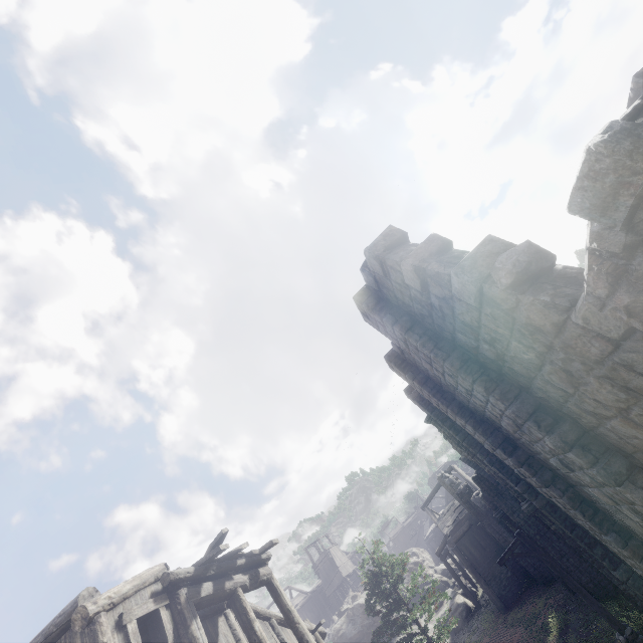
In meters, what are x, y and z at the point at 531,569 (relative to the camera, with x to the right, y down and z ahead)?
(13.74, 16.16, 20.98)

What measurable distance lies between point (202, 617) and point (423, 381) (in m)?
10.7

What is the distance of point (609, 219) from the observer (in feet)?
5.82

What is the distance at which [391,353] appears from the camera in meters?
11.4

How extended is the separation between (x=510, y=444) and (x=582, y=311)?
7336mm

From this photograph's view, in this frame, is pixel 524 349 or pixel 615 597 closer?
pixel 524 349

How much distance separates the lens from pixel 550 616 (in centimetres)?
1641

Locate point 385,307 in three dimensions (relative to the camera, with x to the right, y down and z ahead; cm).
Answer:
(147, -31, 742)

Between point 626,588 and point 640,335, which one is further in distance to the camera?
point 626,588

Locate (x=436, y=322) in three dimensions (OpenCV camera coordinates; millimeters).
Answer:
(2197, 10, 6141)

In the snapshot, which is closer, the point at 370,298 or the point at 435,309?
the point at 435,309

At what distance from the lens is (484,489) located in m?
17.8

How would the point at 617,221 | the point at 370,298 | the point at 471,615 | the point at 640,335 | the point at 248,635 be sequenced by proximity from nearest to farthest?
the point at 617,221, the point at 640,335, the point at 370,298, the point at 248,635, the point at 471,615

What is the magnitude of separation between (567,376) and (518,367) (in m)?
0.84

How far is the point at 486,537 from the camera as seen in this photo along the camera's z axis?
24.7m

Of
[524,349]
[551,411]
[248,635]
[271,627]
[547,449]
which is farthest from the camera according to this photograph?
[271,627]

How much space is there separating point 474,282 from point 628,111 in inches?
100

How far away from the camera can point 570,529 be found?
1127cm

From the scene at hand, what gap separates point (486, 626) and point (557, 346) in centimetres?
2978

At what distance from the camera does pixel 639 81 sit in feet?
26.5

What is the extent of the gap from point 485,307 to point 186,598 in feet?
32.0

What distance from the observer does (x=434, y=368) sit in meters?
7.23

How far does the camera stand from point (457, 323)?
5457 millimetres
